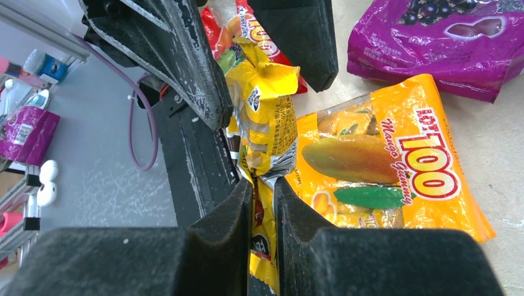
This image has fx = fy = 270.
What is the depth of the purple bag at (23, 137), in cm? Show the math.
True size ≈ 13.0 cm
Edges: (16, 161), (34, 107)
Size in the image = √((34 − 16)² + (161 − 107)²) = 57 px
Distance = focal length × true size ÷ size in the image = 270 × 13.0 ÷ 57 = 61.6 cm
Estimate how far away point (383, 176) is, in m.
0.213
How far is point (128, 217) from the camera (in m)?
0.439
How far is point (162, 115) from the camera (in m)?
0.457
